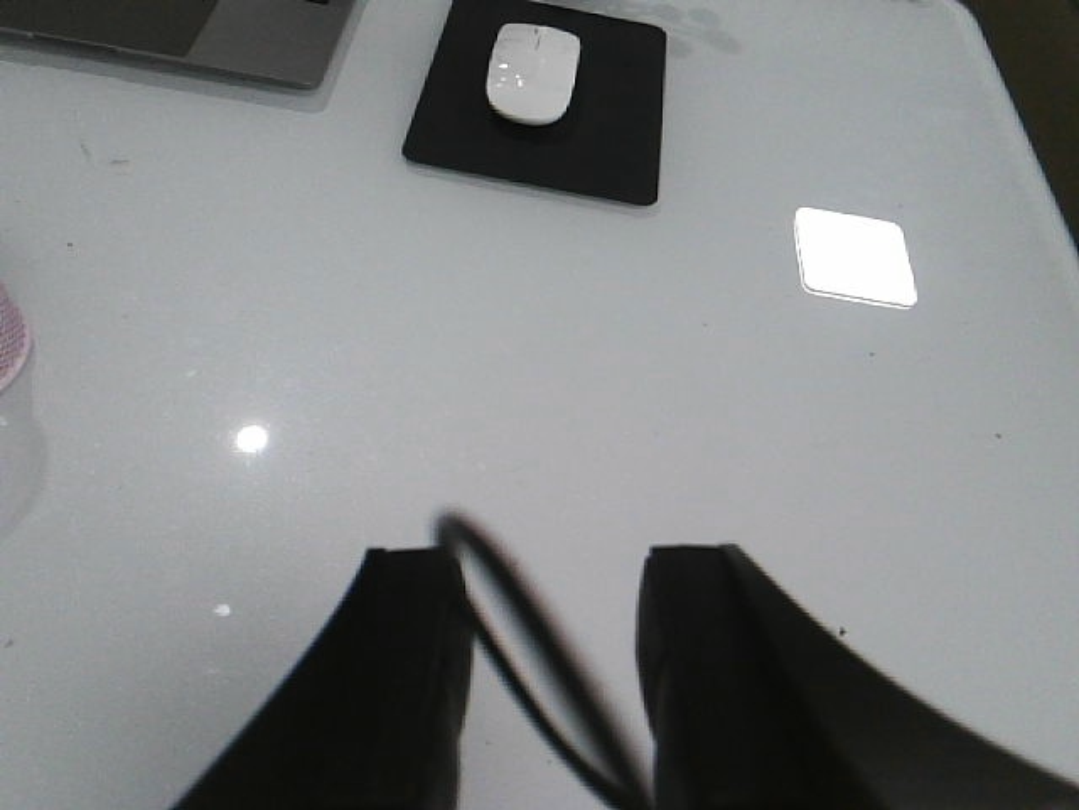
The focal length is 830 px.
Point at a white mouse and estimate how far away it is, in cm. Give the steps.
Position in the image: (533, 73)
Edges: (489, 66), (574, 83)
Size in pixels = sqrt((574 - 489)^2 + (83 - 66)^2) = 87 px
True size: about 5.7 cm
Depth = focal length * true size / size in pixels = 830 * 5.7 / 87 = 54.4 cm
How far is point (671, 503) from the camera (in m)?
0.402
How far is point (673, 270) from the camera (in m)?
0.497
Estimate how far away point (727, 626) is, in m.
0.094
